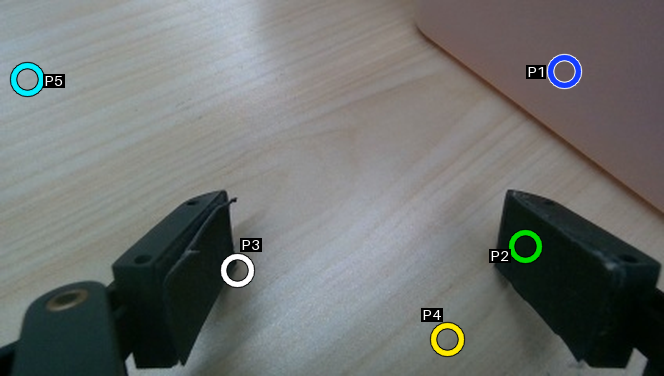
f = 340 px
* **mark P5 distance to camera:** 13.8 cm
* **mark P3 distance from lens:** 10.1 cm
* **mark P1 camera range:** 10.9 cm
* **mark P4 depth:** 9.2 cm
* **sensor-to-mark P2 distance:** 7.8 cm
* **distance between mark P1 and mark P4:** 9.2 cm
